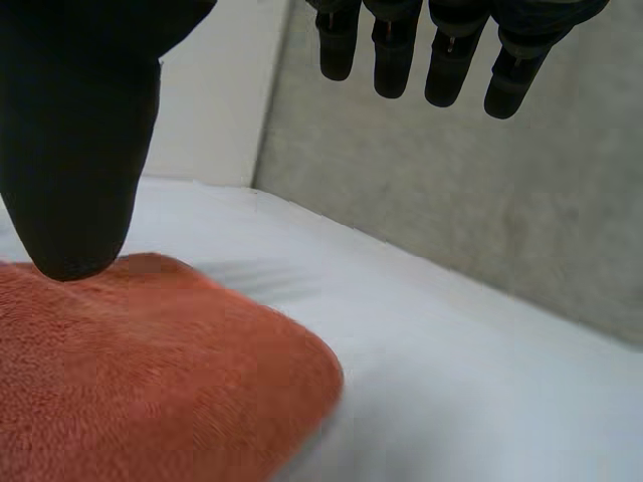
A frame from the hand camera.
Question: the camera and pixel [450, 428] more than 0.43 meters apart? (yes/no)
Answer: No.

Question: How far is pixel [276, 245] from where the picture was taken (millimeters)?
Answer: About 570 millimeters from the camera.

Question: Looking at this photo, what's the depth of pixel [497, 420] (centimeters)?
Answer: It's roughly 29.4 centimeters from the lens.

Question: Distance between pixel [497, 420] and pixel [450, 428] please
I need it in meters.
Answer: About 0.049 meters, straight-line.

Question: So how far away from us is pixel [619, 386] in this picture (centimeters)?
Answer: Somewhere near 40.5 centimeters.

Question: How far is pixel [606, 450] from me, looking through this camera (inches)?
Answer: Roughly 11.5 inches.

